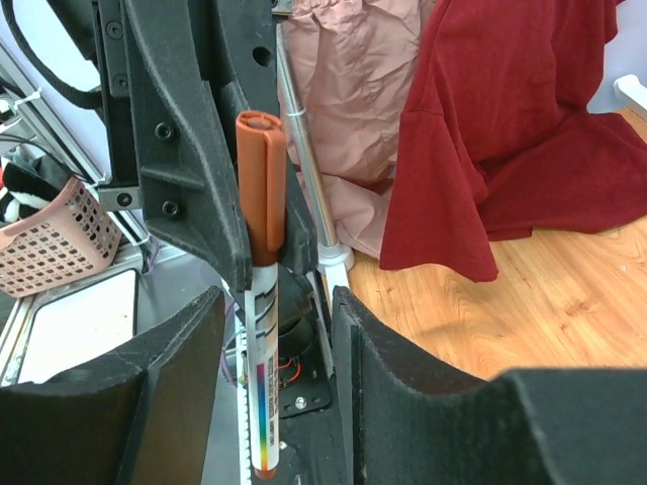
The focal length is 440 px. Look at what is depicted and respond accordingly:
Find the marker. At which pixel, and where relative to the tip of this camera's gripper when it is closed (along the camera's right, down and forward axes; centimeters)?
(261, 202), offset (-0.1, -2.9, -3.5)

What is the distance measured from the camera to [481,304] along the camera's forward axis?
1.807 ft

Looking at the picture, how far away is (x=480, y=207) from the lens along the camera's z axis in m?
0.641

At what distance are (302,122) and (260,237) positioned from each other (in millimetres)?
403

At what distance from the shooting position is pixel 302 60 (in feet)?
1.548

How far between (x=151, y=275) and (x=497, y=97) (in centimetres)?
62.0

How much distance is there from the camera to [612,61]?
726 millimetres

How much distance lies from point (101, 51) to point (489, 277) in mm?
408

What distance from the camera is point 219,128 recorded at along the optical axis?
13.1 centimetres

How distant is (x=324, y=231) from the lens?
0.616 meters

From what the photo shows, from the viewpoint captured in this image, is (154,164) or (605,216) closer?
(154,164)

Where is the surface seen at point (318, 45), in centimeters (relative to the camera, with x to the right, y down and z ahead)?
(-0.5, -20.9, 46.0)

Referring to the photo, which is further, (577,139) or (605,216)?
(577,139)

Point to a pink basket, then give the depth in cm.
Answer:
(21, 236), 69.0 cm

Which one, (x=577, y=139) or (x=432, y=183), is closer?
(x=432, y=183)

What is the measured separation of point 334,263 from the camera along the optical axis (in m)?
0.640

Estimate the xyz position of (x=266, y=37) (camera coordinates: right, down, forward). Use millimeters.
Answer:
(-21, -74, 155)

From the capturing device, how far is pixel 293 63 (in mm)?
470

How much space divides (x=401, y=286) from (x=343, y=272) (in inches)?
3.35
